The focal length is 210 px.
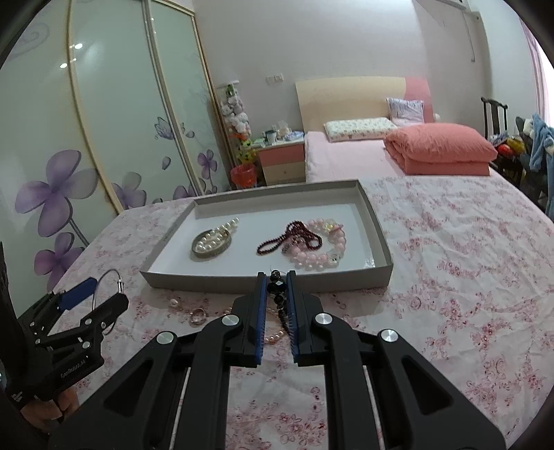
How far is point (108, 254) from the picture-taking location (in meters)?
0.39

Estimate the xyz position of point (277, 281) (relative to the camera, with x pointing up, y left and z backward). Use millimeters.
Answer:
(-34, -1, -127)

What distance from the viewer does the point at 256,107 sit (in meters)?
2.04

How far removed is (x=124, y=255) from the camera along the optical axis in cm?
36.6

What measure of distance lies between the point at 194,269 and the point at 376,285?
0.799 ft

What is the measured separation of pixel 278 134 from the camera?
2029 mm

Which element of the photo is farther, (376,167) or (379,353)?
(376,167)

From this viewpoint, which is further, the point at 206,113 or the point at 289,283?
the point at 206,113

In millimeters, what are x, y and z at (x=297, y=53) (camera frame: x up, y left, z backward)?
(1726, -214, -1641)

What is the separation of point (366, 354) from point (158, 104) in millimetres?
1724

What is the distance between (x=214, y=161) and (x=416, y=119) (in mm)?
2112

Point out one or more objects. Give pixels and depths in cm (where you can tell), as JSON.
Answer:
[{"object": "nightstand", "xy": [280, 162], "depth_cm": 201.9}, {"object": "floral tablecloth", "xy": [467, 277]}, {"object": "dark red bead strand", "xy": [287, 235]}, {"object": "coral quilt", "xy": [440, 149], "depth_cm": 85.7}, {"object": "black bead bracelet", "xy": [277, 287]}, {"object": "pink bead bracelet", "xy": [321, 256]}]

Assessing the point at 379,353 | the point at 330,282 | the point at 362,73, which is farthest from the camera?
the point at 362,73

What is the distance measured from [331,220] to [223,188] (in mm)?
2016

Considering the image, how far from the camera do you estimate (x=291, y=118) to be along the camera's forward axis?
2.07 m

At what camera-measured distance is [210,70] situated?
1.81m

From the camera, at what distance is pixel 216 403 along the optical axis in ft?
0.14

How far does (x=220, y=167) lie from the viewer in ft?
7.04
